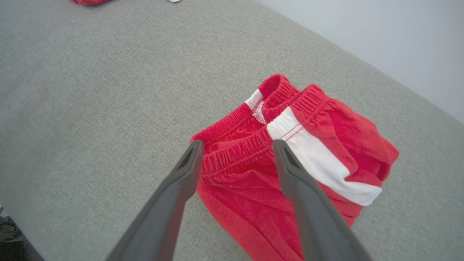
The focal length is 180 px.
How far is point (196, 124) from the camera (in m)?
0.20
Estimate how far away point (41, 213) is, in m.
0.17
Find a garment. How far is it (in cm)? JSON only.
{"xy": [345, 155], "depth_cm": 12.7}
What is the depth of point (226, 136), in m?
0.19
